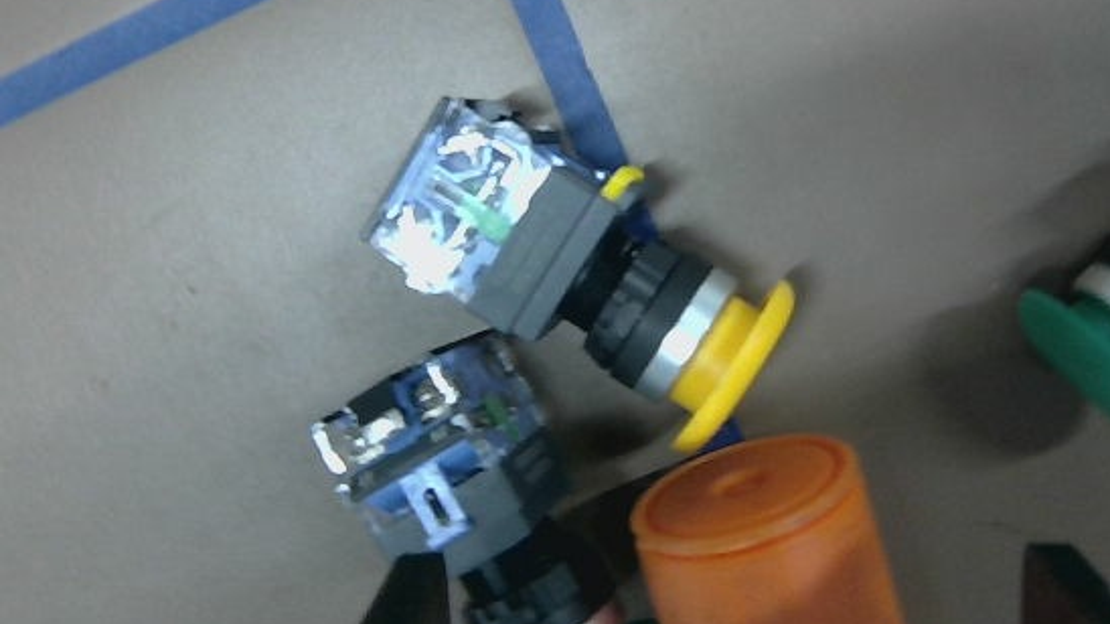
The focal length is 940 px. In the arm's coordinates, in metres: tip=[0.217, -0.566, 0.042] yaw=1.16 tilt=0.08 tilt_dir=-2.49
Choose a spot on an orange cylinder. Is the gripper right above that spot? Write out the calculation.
Orange cylinder: pixel (758, 541)
Spot straight below the gripper: (726, 565)
Error right in the image ≈ 0.006 m
Error up in the image ≈ 0.005 m
Image right, in the arm's axes = (cos(yaw), sin(yaw)) = (cos(1.16), sin(1.16)) = (0.399, 0.917)
Image up, in the arm's axes = (-sin(yaw), cos(yaw)) = (-0.917, 0.399)
Move = error right · image right + error up · image up = 0.006 · (0.399, 0.917) + 0.005 · (-0.917, 0.399) = (-0.002, 0.007) m
Goal = tip + move = (0.217, -0.566) + (-0.002, 0.007) = (0.215, -0.559) m
Distance to move = √((-0.002)² + 0.007²) = 0.007 m
Lined up (within 0.02 m)? 0.007 < 0.02, so yes
